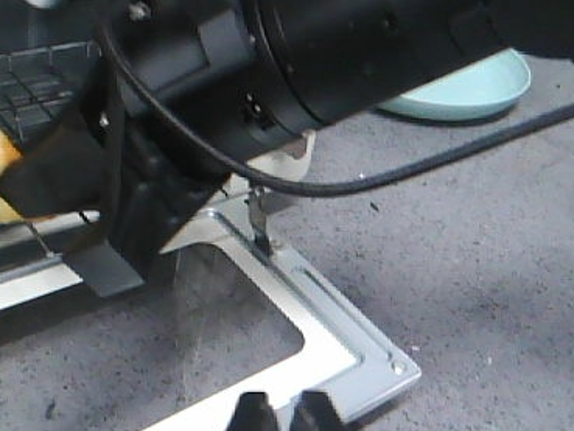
| pixel 294,126 depth | 246 millimeters. |
| depth to pixel 431,58 | 224 millimeters. |
| pixel 111,7 camera distance | 240 millimeters. |
| pixel 237,307/pixel 36,402 closer to camera | Pixel 36,402. |
| point-to-point distance pixel 36,402–pixel 237,307 | 111 millimeters. |
